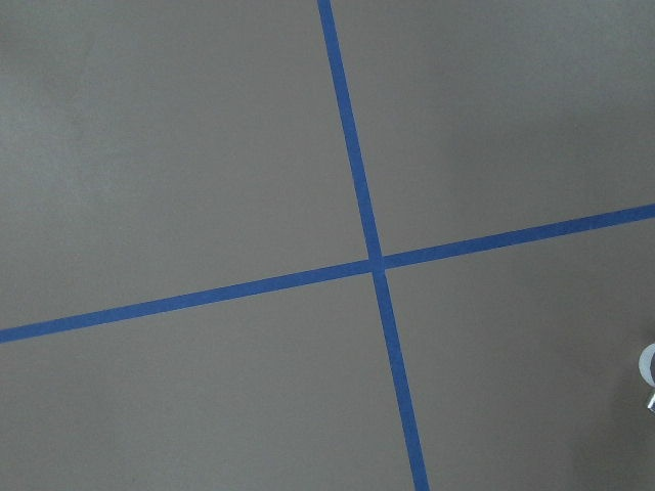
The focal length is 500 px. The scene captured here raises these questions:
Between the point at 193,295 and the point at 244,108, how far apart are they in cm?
14.8

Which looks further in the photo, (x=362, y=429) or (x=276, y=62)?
(x=276, y=62)

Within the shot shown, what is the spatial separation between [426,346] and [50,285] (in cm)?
28.4

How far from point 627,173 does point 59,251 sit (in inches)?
17.04

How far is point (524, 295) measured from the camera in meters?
0.364

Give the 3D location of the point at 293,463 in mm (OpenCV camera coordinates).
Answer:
(-54, 154, 353)

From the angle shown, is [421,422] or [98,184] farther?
[98,184]

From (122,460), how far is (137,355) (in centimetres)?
7.5

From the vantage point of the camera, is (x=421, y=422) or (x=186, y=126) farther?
(x=186, y=126)

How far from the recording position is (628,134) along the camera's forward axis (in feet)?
1.242

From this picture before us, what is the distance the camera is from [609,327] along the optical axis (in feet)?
1.178

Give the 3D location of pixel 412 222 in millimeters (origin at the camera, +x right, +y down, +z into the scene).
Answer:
(33, -17, 373)

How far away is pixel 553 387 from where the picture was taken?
0.354 m

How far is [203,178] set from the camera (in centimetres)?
38.2

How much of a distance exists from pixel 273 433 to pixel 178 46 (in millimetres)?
307

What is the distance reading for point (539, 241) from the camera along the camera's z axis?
0.368 metres

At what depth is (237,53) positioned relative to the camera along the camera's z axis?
394mm

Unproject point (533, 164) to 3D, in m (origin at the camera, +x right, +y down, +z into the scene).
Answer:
(0.124, -0.062, 0.377)

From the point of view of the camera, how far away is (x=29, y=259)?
0.377m

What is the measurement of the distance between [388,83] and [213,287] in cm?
20.5

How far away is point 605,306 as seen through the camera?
0.361 meters
